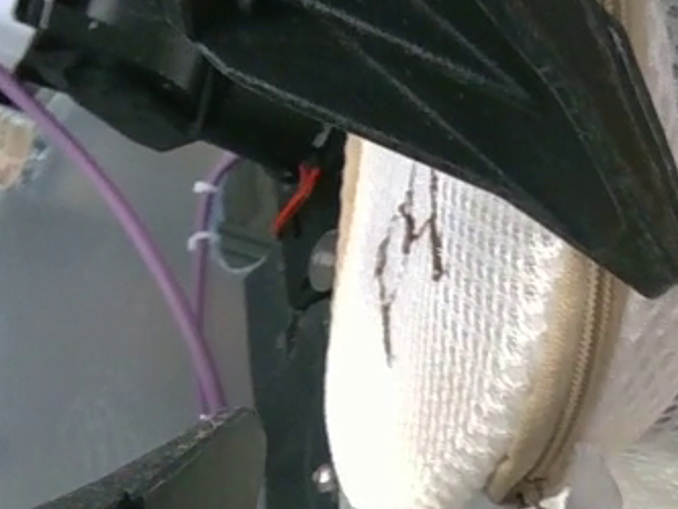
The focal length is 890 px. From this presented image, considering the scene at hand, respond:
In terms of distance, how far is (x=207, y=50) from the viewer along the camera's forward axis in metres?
0.14

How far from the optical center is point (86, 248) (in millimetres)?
694

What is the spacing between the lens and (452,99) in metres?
0.13

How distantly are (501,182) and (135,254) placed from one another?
0.51 meters

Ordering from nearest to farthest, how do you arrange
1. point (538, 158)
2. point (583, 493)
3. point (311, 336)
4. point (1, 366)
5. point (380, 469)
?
point (538, 158), point (583, 493), point (380, 469), point (311, 336), point (1, 366)

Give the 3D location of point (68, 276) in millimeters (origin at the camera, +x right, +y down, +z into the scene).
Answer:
(-194, 18, 708)

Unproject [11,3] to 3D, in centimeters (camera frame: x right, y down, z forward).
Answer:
(-11.8, -9.2, 36.6)

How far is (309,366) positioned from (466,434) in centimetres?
27.1

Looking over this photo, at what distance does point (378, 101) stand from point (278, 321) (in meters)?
0.33

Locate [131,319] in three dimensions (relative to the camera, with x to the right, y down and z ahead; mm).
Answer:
(-127, 43, 600)

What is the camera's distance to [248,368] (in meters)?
0.47

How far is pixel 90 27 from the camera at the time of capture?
371 mm

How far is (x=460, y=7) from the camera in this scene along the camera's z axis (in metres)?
0.11

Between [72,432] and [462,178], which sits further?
[72,432]

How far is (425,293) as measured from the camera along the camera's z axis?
183mm

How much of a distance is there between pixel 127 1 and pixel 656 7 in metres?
0.28

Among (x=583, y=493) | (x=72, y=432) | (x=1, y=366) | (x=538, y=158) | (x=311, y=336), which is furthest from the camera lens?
(x=1, y=366)

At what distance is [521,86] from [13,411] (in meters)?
0.68

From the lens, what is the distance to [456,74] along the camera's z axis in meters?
0.12

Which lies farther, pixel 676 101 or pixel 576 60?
pixel 676 101

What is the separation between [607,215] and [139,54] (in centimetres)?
29.1

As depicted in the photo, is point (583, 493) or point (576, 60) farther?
point (583, 493)

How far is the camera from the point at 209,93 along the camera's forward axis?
41.3 cm
